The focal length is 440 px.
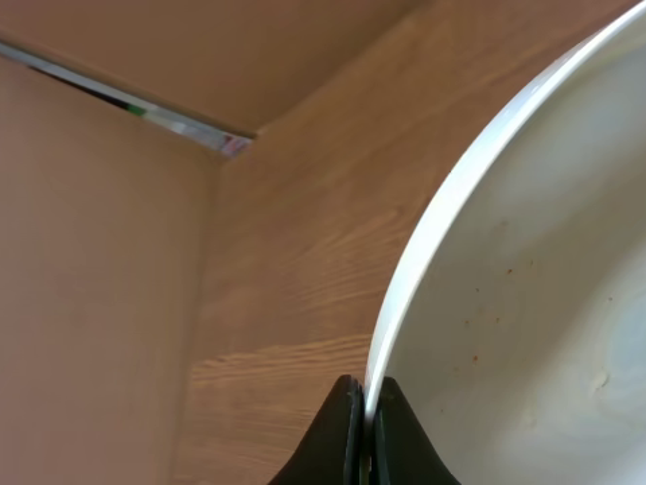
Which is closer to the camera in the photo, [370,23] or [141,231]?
[370,23]

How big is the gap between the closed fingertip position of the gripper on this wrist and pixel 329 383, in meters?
0.373

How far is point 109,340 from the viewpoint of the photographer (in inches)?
27.29

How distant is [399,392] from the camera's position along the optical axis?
83mm

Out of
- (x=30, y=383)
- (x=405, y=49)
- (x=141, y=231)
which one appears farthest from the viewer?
(x=141, y=231)

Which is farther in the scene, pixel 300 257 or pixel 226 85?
pixel 226 85

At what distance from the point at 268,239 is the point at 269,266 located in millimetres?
44

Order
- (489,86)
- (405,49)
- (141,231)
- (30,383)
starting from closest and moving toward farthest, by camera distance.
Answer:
(489,86) < (405,49) < (30,383) < (141,231)

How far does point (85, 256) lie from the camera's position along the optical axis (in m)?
0.707

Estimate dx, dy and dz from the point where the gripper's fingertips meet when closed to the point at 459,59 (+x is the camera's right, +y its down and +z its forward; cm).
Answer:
(12.9, -21.8, 33.4)

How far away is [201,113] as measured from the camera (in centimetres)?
79.4

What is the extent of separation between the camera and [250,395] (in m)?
0.563

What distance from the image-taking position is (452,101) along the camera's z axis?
1.375 ft

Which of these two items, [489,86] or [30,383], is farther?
[30,383]

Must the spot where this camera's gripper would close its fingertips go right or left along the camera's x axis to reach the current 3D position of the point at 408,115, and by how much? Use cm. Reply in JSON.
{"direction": "right", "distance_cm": 8.5}

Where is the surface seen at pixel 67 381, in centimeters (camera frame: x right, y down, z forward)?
(-35.8, 19.7, 65.1)

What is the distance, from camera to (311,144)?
62.1 cm

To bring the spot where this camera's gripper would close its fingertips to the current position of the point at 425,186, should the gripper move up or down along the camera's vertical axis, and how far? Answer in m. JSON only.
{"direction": "up", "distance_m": 0.088}

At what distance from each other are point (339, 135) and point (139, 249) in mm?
402

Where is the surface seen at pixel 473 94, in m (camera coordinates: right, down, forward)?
(0.142, -0.139, 0.400)

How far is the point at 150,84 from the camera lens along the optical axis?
0.736 meters

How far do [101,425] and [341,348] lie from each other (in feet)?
1.393

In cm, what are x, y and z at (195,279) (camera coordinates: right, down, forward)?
(-22.1, 6.5, 79.2)

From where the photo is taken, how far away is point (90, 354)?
0.675 m

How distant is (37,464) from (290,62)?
64.3 centimetres

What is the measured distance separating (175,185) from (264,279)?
313mm

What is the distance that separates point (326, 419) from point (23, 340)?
70.5 cm
